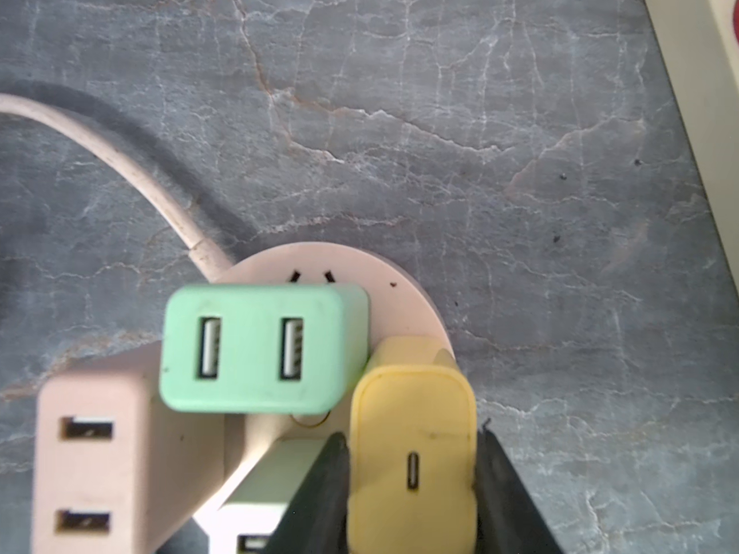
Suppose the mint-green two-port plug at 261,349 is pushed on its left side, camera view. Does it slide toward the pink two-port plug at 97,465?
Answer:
no
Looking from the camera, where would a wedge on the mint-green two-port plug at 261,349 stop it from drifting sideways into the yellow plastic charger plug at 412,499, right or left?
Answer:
right
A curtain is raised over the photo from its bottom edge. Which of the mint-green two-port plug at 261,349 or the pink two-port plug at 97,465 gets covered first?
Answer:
the pink two-port plug
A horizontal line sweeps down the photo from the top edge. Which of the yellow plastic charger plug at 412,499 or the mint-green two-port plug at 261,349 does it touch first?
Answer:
the mint-green two-port plug
